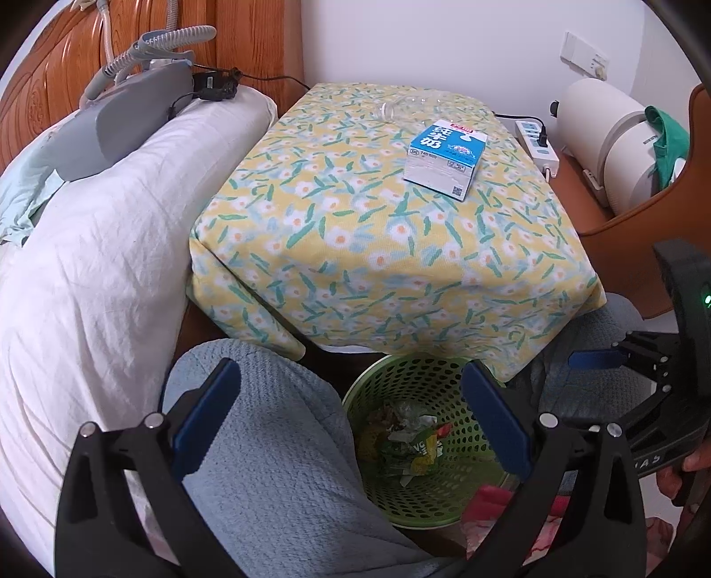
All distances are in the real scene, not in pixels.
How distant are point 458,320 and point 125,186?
35.8 cm

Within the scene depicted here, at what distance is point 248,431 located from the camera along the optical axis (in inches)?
5.97

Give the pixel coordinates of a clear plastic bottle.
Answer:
(400, 107)

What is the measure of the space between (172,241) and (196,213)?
0.042 metres

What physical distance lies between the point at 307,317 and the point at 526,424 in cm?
25.0

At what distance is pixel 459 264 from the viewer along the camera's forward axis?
8.15 inches

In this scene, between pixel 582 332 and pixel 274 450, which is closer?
pixel 274 450

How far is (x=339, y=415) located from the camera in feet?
0.773

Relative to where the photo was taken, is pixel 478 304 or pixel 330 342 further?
pixel 330 342

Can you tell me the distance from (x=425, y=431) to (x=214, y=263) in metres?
0.495

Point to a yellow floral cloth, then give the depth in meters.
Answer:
(356,231), 0.209 meters

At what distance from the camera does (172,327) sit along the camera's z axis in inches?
7.93

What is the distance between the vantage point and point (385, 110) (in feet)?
1.229

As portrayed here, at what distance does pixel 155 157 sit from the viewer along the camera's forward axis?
203 mm

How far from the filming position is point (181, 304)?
219 millimetres

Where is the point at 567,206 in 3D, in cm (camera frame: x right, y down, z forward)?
(35.3, -13.6, 32.5)

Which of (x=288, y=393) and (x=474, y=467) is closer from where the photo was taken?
(x=288, y=393)

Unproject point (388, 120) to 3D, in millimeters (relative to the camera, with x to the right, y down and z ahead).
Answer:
(56, -249, 346)

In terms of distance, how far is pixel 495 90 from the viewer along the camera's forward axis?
0.463m
